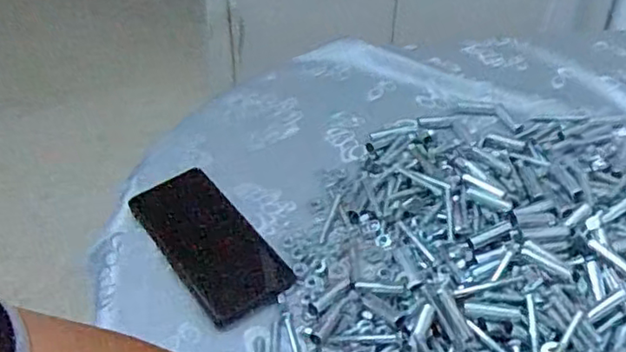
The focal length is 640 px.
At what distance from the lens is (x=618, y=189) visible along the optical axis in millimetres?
574

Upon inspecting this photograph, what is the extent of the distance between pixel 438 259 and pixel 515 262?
6.2 cm

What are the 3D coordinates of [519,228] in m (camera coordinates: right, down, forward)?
(0.169, 0.043, 0.521)

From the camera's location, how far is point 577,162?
1.956 feet

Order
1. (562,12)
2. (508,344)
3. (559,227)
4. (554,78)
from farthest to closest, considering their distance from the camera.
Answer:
1. (562,12)
2. (554,78)
3. (559,227)
4. (508,344)

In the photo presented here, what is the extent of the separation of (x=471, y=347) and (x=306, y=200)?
20.0 cm

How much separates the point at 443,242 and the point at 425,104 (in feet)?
0.645

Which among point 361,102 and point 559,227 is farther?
point 361,102

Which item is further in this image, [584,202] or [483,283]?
[584,202]

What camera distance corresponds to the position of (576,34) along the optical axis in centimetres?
136.6

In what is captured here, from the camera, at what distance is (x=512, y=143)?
61.4cm

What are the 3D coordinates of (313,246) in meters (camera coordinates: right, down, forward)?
(0.001, 0.060, 0.543)

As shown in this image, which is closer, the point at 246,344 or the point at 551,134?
the point at 246,344

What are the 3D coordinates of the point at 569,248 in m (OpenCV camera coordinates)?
(0.204, 0.057, 0.509)

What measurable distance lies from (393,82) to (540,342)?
1.143ft

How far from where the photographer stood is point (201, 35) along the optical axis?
1.664 meters

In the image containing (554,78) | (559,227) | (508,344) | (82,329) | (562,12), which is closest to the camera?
(82,329)

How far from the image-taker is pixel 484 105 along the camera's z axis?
67.2cm

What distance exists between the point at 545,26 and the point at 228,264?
1.131 metres

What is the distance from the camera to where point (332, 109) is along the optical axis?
677mm

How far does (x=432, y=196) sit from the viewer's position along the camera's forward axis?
0.561 m

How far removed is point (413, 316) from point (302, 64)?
0.359 m

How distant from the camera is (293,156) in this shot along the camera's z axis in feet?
2.059
